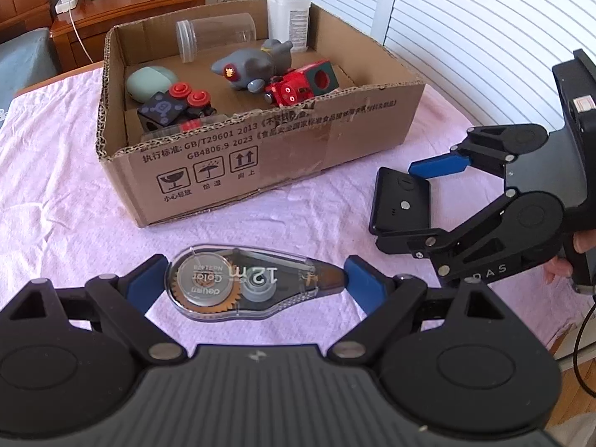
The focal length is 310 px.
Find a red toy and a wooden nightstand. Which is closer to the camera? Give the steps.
Red toy: pixel (308, 81), depth ≈ 24.8 cm
Wooden nightstand: pixel (126, 6), depth ≈ 72.7 cm
Comparison: 24.8 < 72.7
Answer: red toy
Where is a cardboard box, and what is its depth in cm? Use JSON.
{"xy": [215, 165], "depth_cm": 20.1}
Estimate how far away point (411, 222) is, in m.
0.220
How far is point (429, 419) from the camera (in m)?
0.036
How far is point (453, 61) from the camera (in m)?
0.480
